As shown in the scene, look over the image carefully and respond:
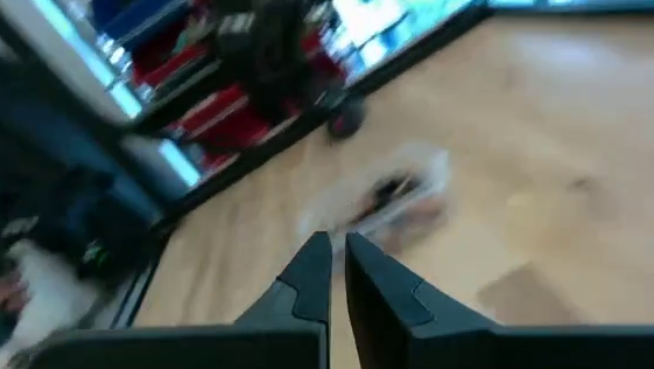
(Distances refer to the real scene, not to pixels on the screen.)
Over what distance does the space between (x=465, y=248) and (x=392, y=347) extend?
253 millimetres

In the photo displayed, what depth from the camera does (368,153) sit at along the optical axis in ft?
1.676

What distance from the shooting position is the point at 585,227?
256 mm

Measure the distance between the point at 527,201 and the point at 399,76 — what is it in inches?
17.14

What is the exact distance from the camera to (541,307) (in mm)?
230

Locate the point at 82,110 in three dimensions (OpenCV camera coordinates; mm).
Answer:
(-441, -134, 657)

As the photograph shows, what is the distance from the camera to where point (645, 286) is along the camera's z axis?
0.210 m

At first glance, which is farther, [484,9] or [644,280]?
[484,9]

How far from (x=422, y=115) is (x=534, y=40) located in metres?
0.169

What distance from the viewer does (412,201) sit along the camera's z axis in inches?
14.94

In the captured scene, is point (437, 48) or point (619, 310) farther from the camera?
point (437, 48)

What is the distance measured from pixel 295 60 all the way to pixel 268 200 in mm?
256

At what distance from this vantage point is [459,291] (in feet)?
0.885

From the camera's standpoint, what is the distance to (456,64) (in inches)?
22.88

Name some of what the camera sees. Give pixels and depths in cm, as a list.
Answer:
- blurred container (389,202): 39.9 cm
- table (542,150): 33.5 cm

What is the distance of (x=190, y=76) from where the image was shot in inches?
34.76

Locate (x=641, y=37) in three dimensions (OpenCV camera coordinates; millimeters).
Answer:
(305, -142, 382)

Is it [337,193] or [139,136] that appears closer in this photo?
[337,193]
